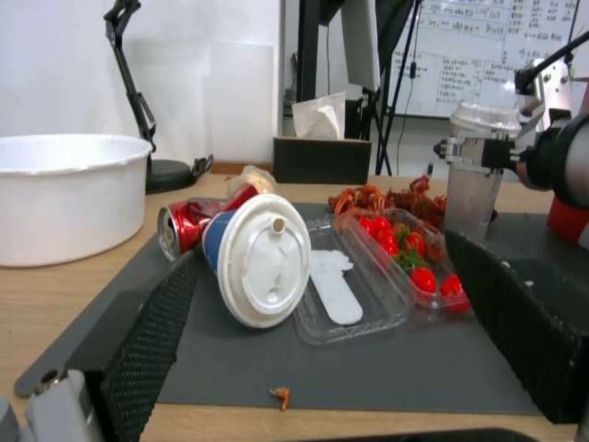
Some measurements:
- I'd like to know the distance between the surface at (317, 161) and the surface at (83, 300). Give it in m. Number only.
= 0.502
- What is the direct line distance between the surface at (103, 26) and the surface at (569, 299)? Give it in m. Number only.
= 0.897
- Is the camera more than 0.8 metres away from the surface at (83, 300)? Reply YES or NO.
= NO
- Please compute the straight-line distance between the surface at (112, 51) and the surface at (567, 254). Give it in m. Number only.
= 0.954
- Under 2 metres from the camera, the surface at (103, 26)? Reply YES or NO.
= YES
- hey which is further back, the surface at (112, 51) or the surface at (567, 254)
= surface at (112, 51)
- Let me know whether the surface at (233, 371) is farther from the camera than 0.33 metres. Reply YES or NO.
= NO
